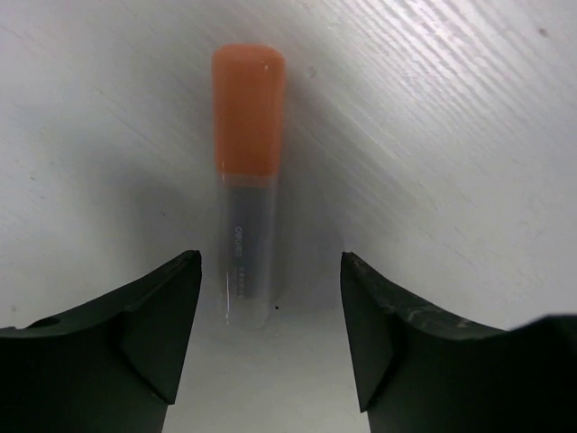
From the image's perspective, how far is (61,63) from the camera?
0.417 feet

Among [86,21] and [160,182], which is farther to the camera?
[160,182]

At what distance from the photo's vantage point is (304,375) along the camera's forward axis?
191 mm

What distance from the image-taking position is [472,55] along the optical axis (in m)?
0.117

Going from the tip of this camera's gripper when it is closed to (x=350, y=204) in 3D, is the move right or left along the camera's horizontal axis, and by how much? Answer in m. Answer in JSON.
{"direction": "right", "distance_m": 0.033}

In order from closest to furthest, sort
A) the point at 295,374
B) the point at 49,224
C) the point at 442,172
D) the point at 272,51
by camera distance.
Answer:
1. the point at 272,51
2. the point at 442,172
3. the point at 49,224
4. the point at 295,374

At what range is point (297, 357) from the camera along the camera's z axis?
0.185m

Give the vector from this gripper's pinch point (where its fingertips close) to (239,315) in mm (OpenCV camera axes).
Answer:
(-14, 26, 11)

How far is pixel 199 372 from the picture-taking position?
19.6 centimetres

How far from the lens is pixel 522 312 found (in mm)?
161

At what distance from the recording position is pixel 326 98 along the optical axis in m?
0.126

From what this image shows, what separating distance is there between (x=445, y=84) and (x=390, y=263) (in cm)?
7.5

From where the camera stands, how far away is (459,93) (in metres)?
0.122

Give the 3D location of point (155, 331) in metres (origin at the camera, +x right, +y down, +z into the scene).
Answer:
(-0.035, 0.031, 0.097)

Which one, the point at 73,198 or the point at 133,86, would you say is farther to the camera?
the point at 73,198

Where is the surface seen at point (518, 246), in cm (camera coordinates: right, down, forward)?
(9.9, 1.1, 14.7)

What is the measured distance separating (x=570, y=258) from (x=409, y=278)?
0.066 metres

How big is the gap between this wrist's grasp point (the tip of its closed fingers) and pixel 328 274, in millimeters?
30

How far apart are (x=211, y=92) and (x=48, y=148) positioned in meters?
0.073

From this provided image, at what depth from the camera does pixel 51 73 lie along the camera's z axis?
129 mm

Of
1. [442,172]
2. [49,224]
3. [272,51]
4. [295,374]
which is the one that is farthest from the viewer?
[295,374]

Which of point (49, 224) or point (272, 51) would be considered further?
point (49, 224)

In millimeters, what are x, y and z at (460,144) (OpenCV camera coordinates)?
(66, -28, 130)

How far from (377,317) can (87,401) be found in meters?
0.066

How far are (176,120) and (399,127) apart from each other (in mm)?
83

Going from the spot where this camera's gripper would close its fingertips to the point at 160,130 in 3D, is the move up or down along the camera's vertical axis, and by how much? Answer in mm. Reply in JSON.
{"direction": "up", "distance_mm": 51}

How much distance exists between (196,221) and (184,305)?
4.1 centimetres
